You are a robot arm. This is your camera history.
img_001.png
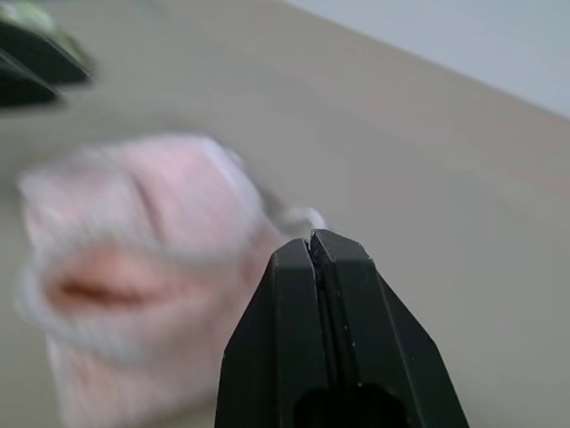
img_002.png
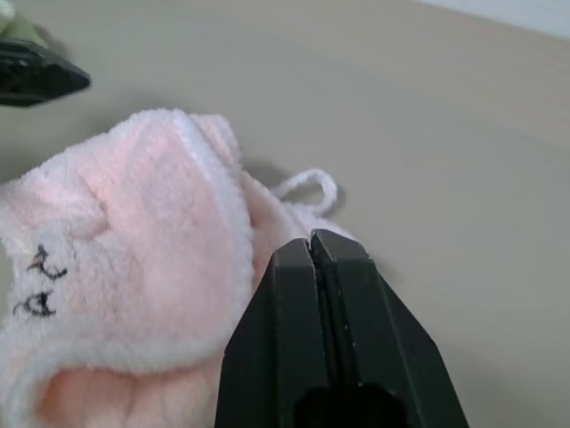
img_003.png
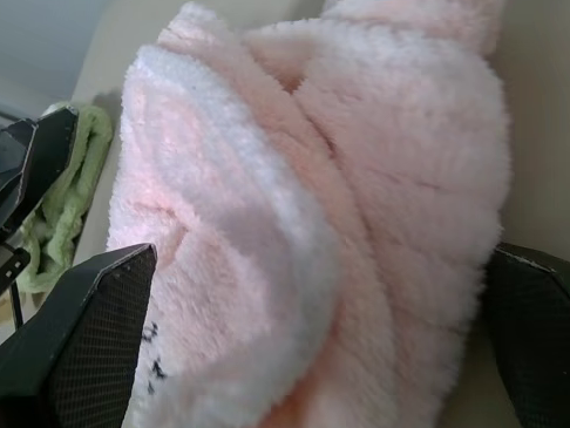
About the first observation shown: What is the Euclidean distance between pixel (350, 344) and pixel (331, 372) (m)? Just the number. 0.005
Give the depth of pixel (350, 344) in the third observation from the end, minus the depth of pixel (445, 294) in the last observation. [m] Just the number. -0.021
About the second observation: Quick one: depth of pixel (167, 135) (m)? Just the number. 0.199
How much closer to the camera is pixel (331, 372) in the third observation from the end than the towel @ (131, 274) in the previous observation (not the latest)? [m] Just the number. 0.093
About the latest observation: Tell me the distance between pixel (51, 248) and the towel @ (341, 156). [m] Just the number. 0.342
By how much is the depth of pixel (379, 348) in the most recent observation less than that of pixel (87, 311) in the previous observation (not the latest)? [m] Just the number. 0.058
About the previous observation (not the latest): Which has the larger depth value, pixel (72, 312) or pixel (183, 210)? pixel (183, 210)
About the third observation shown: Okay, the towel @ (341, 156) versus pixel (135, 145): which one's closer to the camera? towel @ (341, 156)
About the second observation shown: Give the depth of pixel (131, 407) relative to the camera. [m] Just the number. 0.124
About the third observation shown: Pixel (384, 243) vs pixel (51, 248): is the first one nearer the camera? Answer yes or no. yes
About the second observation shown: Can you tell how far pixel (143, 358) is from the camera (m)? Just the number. 0.124
